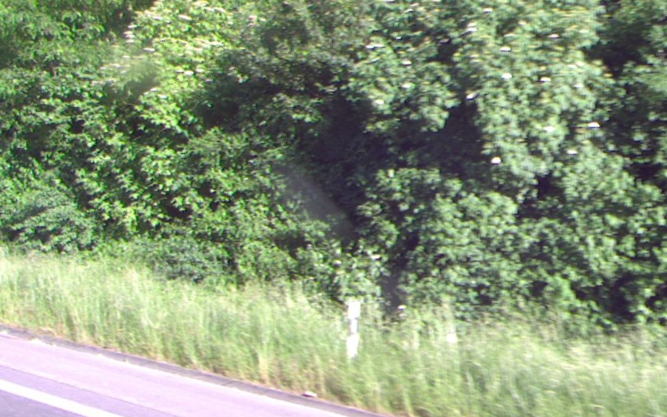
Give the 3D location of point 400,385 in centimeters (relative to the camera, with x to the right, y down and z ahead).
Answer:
(81, 207, 965)

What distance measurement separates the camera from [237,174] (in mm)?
17251

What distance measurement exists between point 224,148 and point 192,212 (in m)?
2.24

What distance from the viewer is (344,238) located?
15443mm

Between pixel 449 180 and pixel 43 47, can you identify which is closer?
pixel 449 180

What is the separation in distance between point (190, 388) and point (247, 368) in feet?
3.05

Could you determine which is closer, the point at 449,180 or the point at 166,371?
the point at 166,371

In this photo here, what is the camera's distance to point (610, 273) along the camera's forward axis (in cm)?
1114

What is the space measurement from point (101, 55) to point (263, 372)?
12.3 m

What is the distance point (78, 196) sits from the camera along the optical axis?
20740mm

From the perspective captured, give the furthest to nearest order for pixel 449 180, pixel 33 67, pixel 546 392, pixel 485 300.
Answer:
pixel 33 67
pixel 449 180
pixel 485 300
pixel 546 392

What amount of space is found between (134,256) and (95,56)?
515cm

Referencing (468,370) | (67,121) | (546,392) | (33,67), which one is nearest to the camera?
(546,392)

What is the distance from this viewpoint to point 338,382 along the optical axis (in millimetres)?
10254

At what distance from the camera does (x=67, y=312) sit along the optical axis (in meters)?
14.6

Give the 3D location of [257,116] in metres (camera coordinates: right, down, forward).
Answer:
(-1.41, -1.70, 16.49)

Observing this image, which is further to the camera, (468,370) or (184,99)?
(184,99)

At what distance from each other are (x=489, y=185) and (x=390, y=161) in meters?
2.08

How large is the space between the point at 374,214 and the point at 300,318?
272 centimetres

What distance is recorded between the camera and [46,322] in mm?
14641

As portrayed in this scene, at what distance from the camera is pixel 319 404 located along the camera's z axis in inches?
399

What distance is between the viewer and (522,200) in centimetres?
1277

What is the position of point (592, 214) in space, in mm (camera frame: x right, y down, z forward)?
(3944, 43, 11863)
